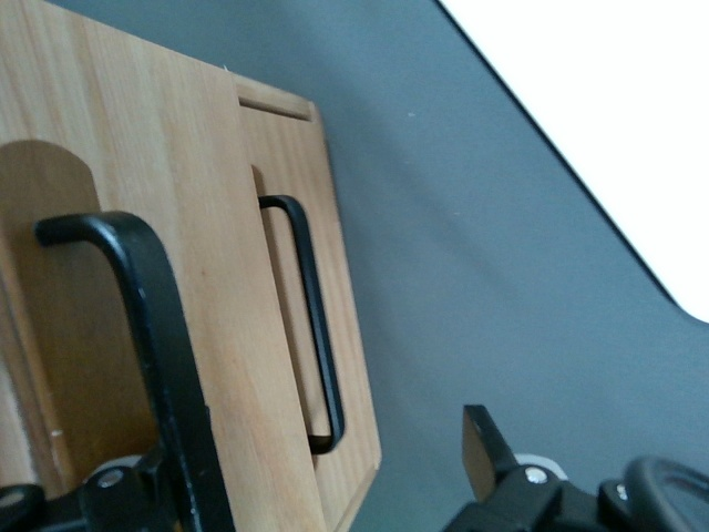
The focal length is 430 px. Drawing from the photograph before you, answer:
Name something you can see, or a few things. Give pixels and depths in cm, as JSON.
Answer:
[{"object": "handle", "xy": [156, 333], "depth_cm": 10.9}]

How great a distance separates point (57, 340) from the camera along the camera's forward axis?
4.95 inches

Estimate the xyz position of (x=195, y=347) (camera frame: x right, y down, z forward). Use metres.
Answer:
(-0.069, 0.034, 0.178)

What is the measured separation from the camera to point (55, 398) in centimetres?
12.3

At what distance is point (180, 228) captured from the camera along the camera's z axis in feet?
0.588

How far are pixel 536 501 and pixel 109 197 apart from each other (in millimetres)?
159

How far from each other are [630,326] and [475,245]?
5.08 inches

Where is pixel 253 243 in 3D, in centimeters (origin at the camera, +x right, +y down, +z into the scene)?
(-5.6, -1.2, 22.3)

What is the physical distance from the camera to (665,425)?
1.061 feet

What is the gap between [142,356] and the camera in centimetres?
10.8

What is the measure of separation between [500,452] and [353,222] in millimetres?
291

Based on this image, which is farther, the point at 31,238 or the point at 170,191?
the point at 170,191

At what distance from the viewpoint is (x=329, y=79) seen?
14.26 inches

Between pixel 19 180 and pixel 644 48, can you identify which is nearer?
pixel 19 180

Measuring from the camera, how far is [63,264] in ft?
0.431

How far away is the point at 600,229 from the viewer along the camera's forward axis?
312mm

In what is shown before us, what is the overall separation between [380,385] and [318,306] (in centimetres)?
17.6

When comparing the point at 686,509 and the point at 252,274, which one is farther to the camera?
the point at 252,274
